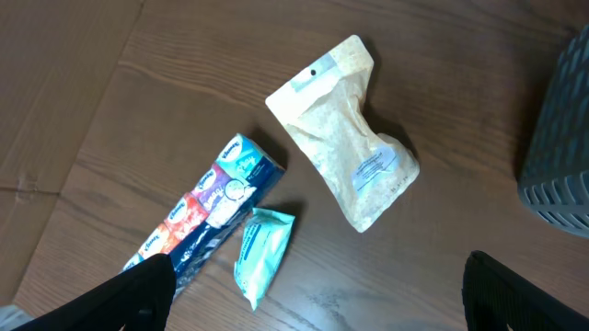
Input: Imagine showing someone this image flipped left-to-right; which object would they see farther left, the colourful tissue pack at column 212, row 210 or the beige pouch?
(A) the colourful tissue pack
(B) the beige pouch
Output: B
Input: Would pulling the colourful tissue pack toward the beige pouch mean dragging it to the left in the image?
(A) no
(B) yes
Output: A
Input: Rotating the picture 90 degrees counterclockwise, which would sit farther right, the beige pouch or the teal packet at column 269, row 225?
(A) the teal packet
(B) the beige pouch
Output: A
